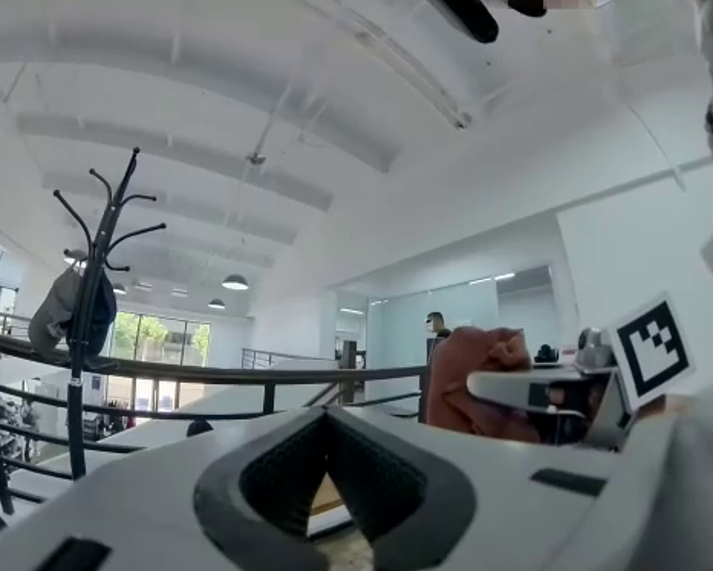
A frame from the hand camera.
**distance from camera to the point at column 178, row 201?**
3.78m.

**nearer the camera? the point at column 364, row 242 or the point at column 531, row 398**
The point at column 531, row 398.

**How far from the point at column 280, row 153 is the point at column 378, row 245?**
2.07m.

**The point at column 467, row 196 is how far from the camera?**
2.33m.

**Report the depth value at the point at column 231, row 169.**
3.27m.

